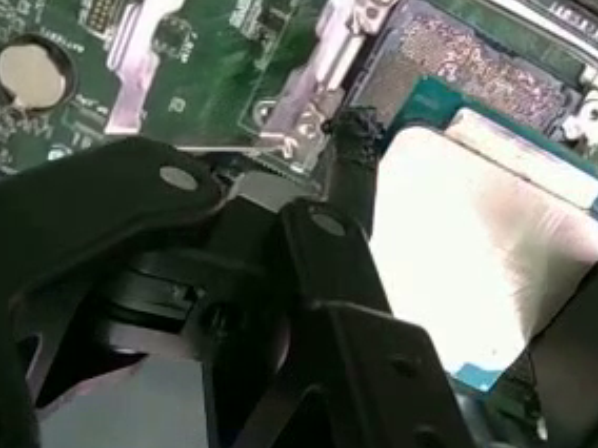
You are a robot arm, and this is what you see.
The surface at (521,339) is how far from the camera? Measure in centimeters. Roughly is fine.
approximately 15 centimeters
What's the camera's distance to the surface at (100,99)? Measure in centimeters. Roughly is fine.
approximately 27 centimeters
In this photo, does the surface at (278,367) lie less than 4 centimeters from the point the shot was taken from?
no
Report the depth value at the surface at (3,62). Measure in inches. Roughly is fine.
approximately 10 inches
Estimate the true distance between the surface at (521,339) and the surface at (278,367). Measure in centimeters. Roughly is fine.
approximately 7 centimeters
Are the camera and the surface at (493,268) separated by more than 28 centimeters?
no
